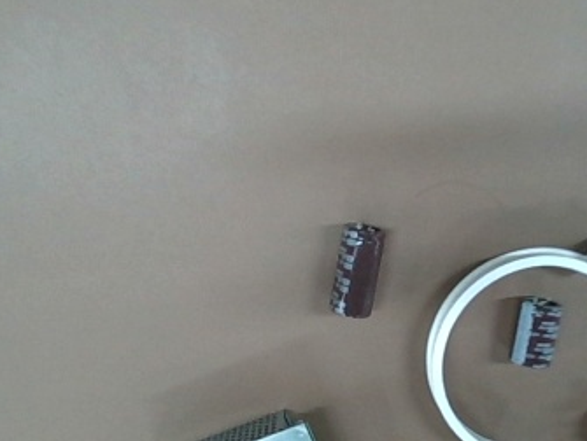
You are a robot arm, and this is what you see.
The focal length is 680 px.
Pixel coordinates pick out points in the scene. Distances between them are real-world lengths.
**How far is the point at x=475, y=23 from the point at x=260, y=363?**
approximately 11.1 inches

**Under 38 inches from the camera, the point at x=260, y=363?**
yep

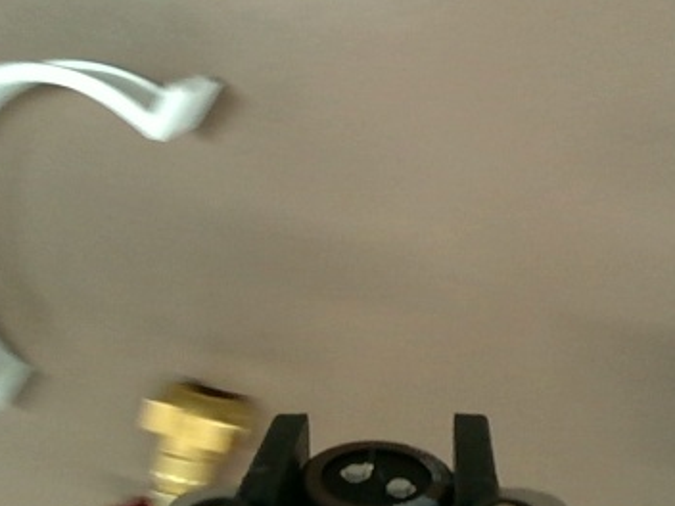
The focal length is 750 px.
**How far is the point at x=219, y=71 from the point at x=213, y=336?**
approximately 4.6 inches

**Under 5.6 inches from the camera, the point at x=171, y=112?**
nope

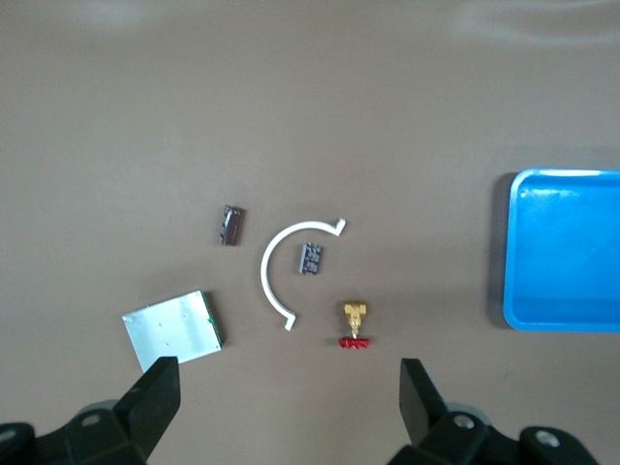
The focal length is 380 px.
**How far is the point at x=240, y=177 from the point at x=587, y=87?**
approximately 23.4 inches

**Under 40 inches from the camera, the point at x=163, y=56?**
yep

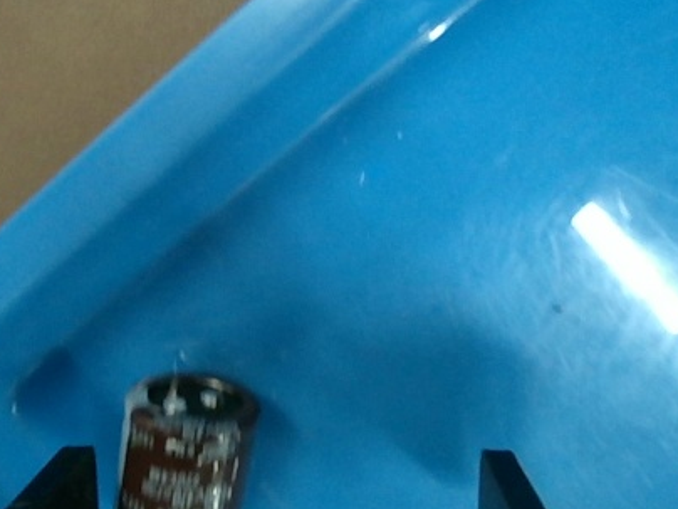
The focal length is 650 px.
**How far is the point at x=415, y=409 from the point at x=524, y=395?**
approximately 1.0 inches

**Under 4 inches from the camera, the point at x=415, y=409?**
nope

